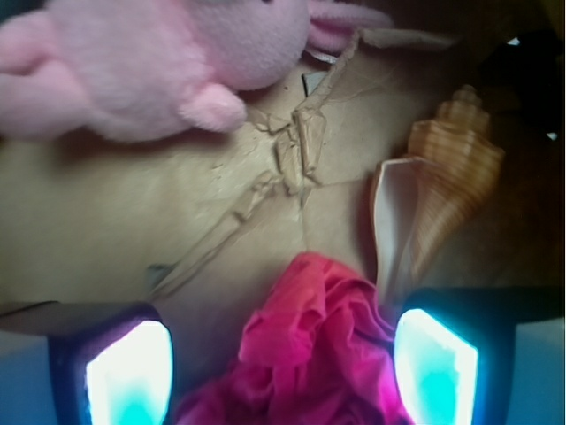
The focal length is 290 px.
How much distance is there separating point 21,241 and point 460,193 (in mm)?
133

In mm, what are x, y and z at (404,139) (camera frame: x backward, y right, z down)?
(-116, 55, -31)

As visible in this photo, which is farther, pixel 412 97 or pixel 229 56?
pixel 412 97

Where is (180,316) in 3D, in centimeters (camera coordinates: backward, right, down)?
(-9.5, -2.9, 3.3)

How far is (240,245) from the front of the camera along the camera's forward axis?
10.0 centimetres

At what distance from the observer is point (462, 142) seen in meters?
0.084

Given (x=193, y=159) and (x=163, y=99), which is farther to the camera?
(x=193, y=159)

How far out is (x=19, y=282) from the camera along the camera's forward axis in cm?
8.2

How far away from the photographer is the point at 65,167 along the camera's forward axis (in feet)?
0.280

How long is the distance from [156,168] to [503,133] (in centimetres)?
14.4

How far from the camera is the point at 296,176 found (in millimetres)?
105

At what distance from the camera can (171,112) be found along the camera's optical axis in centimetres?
7.4

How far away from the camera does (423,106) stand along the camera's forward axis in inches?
4.58

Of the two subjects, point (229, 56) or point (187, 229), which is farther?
point (187, 229)

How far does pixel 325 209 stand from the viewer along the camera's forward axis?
0.109 meters

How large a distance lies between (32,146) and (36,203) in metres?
0.017

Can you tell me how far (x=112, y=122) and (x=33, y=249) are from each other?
49mm

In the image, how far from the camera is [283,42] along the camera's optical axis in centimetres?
7.5

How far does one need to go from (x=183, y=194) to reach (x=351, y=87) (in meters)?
0.073

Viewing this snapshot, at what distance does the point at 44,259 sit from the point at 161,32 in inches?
2.89

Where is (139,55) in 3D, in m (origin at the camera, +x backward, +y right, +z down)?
(-0.064, -0.030, -0.037)
